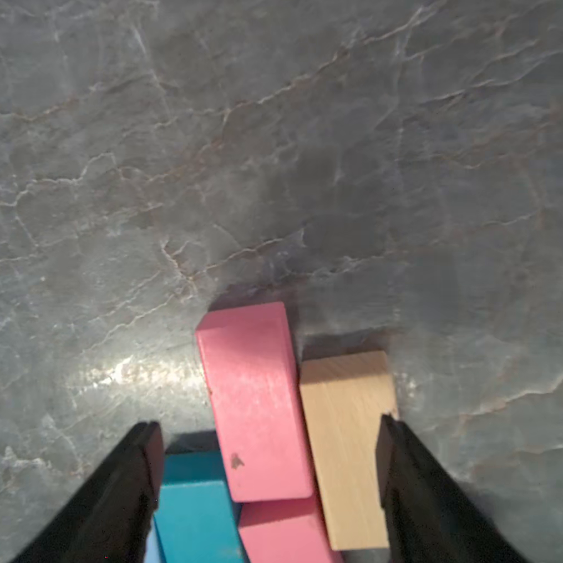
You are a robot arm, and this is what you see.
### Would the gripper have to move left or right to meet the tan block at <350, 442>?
Right

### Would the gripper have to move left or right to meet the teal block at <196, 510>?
Left

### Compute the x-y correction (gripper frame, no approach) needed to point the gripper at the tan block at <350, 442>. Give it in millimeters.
27 mm right, 22 mm down

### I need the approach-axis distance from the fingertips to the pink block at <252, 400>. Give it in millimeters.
About 25 mm

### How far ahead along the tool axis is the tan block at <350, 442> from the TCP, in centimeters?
About 1.9 cm

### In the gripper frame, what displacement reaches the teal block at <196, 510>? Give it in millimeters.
25 mm left, 55 mm down, 17 mm forward

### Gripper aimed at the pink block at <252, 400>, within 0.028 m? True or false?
True

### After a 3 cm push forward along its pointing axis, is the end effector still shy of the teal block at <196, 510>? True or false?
False

